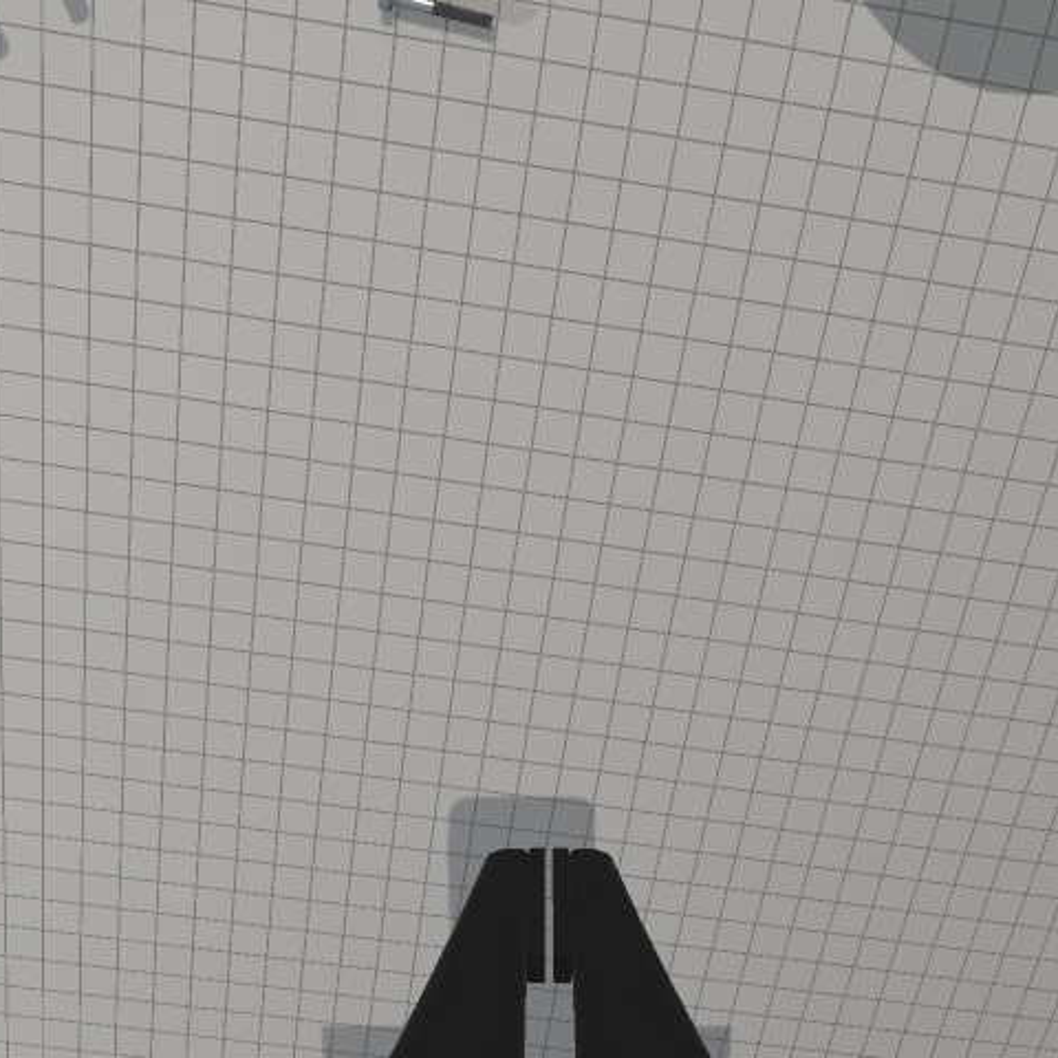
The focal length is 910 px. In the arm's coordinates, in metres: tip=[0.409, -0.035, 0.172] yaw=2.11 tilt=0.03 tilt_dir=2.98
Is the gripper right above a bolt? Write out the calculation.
Bolt: at (441, 12)
Where the gripper would land: (537, 559)
Error right in the image ≈ -0.019 m
Error up in the image ≈ 0.121 m
Image right, in the arm's axes = (cos(yaw), sin(yaw)) = (cos(2.11), sin(2.11)) = (-0.513, 0.858)
Image up, in the arm's axes = (-sin(yaw), cos(yaw)) = (-0.858, -0.513)
Move = error right × image right + error up × image up = -0.019 × (-0.513, 0.858) + 0.121 × (-0.858, -0.513) = (-0.094, -0.078) m
Target = tip + move = (0.409, -0.035) + (-0.094, -0.078) = (0.315, -0.113) m
Length of the move = √((-0.094)² + (-0.078)²) = 0.122 m
Lined up (within 0.02 m)? 0.122 ≥ 0.02, so no
